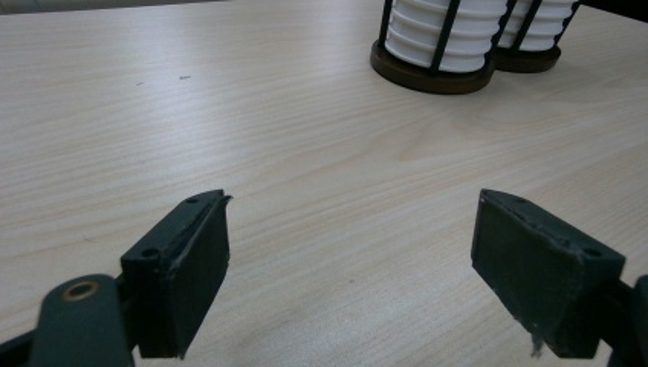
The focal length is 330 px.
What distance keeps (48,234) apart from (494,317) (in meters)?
0.191

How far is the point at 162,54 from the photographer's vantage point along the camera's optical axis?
281 millimetres

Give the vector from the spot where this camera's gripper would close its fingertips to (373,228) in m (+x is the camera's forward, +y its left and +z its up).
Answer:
(0.042, -0.013, -0.014)

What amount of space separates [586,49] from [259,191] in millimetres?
425

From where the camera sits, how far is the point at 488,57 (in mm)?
267

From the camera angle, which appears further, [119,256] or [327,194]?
[327,194]

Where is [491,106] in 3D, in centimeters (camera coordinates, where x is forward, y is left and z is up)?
(25.4, -12.9, 6.0)

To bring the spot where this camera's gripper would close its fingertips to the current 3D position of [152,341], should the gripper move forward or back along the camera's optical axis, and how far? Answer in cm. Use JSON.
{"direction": "back", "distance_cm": 4.7}

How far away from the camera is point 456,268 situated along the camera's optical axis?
145 mm

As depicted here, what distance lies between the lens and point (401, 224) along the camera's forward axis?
0.159 metres

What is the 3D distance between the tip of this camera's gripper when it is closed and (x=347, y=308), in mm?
43

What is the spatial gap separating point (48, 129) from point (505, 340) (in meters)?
0.254

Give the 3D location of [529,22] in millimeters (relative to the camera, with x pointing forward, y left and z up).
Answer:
(278, -173, 137)

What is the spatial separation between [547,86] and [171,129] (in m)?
0.308

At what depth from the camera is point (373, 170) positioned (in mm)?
186

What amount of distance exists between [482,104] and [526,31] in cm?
9.2

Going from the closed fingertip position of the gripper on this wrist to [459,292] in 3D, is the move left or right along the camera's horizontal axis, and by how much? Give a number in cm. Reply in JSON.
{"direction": "right", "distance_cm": 4.6}

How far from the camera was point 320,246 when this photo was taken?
14.6cm

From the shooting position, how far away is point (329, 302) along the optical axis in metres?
0.129

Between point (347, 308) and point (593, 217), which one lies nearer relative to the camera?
point (347, 308)

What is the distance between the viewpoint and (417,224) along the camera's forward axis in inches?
6.28

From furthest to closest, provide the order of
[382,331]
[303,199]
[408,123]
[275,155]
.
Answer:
[408,123], [275,155], [303,199], [382,331]

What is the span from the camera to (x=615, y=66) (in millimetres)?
345

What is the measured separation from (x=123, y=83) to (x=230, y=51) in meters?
0.096

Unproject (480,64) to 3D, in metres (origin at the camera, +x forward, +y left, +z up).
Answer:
(0.263, -0.125, 0.095)

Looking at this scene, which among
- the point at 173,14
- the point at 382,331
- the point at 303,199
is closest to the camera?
the point at 382,331

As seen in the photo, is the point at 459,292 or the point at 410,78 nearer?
the point at 459,292
